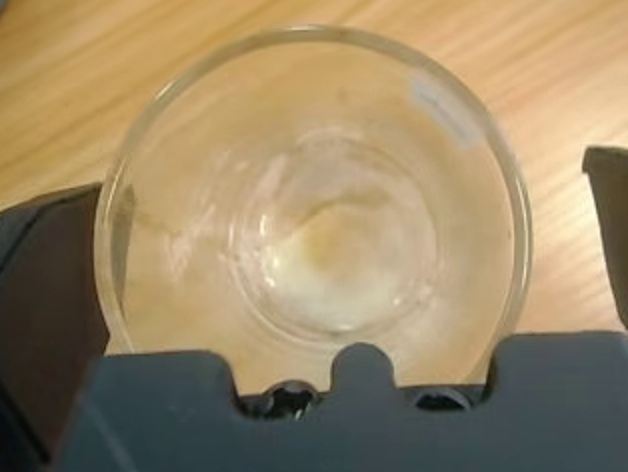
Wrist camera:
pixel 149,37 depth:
7 in
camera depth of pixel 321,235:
7 in
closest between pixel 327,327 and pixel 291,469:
Pixel 291,469
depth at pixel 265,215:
7 in
